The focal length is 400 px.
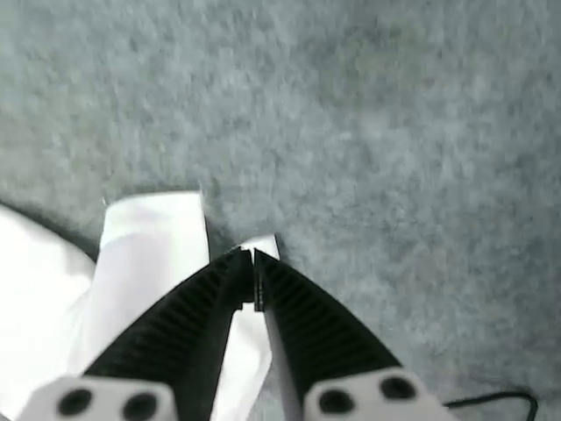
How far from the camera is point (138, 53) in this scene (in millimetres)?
155

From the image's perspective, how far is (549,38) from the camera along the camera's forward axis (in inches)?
5.50

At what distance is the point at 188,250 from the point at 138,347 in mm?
97

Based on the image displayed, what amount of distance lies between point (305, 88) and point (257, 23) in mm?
29

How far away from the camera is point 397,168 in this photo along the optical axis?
16.9 centimetres

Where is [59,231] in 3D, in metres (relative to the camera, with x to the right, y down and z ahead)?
(-0.107, 0.013, 0.199)

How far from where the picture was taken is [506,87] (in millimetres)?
149

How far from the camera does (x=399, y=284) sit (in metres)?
0.200

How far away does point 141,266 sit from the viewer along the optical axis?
0.178 meters

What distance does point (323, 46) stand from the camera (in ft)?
0.485

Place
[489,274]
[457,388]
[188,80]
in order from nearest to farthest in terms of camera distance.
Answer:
1. [188,80]
2. [489,274]
3. [457,388]

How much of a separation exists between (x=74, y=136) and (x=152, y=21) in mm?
63

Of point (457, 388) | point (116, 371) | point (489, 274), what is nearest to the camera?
point (116, 371)

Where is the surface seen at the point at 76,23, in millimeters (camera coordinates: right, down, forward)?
(-75, -69, 152)

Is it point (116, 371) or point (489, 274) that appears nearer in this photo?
point (116, 371)

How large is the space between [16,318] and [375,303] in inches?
7.58

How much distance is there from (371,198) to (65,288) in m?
0.156

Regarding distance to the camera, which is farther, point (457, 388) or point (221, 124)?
point (457, 388)

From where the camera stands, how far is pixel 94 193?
0.187 meters

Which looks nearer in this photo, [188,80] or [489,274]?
[188,80]

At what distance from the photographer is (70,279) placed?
19.7 cm

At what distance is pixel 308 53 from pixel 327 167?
0.153ft

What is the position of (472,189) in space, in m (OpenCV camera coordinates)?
(0.084, -0.007, 0.171)
